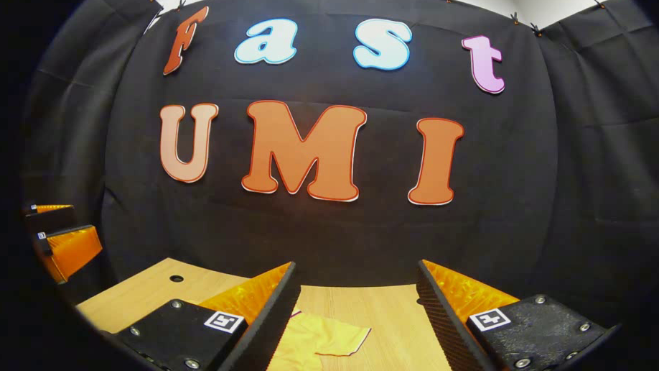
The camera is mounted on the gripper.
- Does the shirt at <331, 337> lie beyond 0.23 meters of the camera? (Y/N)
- Y.
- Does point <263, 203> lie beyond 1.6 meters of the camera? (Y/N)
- N.
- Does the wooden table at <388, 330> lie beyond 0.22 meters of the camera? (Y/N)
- Y.
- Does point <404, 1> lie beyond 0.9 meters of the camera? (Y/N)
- N.
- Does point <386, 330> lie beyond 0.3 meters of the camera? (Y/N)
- Y.
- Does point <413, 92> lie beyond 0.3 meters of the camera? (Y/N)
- Y.
